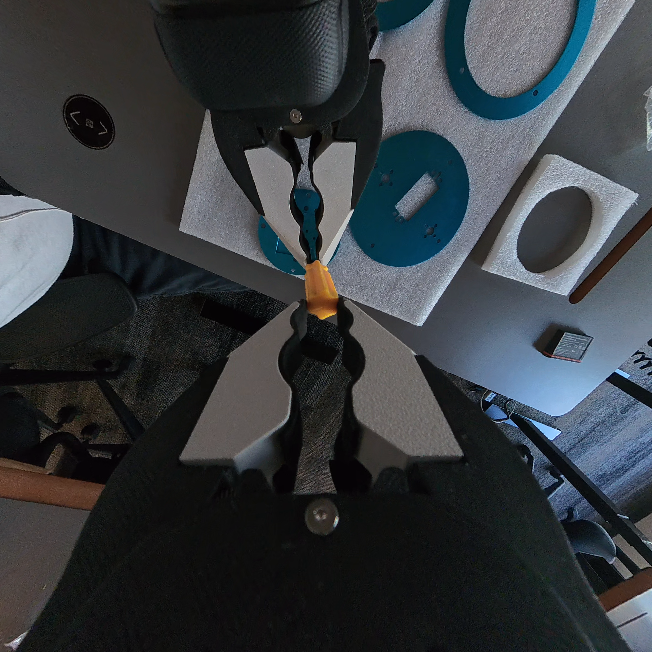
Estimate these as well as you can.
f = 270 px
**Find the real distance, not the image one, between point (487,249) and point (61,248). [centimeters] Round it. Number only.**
49

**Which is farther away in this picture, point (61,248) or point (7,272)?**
point (61,248)

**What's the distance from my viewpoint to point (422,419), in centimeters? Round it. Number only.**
7

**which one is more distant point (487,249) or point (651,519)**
point (651,519)

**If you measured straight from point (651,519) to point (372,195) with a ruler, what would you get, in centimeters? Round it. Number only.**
336

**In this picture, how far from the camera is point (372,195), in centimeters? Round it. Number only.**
26

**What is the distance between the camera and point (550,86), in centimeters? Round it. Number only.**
23

